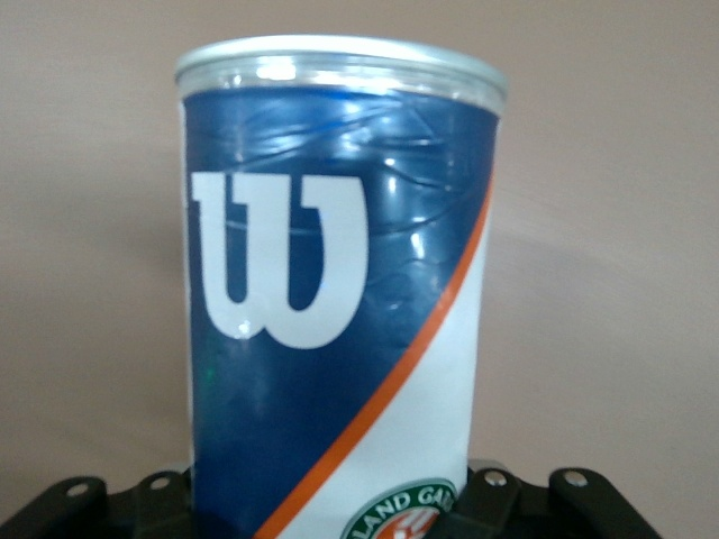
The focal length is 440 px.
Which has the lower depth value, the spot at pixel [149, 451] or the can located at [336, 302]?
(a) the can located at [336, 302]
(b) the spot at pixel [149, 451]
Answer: (a)
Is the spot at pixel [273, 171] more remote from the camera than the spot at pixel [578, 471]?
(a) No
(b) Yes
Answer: (a)
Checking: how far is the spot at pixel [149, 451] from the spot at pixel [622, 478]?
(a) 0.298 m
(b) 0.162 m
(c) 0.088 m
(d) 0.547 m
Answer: (a)
